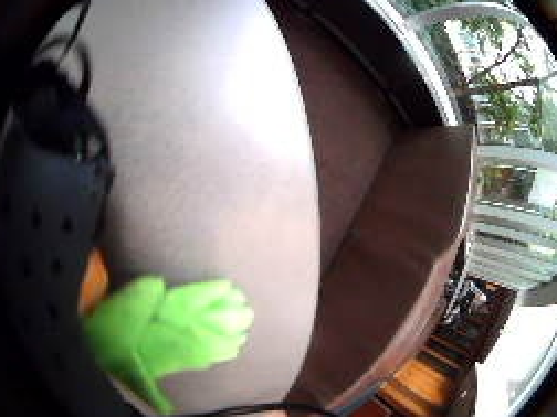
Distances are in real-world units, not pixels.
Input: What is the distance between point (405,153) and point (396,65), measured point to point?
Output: 0.448 meters.
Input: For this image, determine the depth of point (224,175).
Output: 0.073 meters.
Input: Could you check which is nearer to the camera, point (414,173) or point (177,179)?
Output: Point (177,179).
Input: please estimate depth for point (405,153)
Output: 0.662 meters.
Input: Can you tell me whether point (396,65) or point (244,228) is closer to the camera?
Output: Point (244,228).
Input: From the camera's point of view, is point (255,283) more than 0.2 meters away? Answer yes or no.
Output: No.
